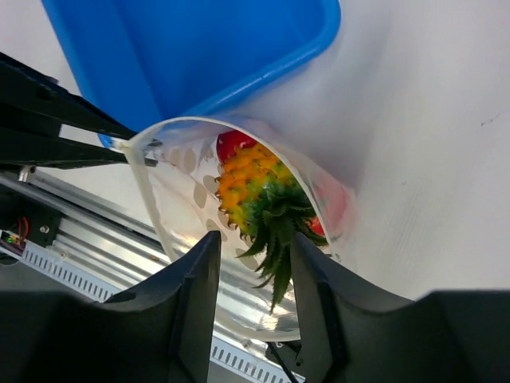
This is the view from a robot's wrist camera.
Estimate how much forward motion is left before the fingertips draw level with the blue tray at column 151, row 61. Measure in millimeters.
395 mm

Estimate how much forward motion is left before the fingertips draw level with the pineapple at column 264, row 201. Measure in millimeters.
107 mm

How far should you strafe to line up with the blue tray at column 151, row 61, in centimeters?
16.5 cm to the left

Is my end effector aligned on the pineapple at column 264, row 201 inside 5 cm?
no

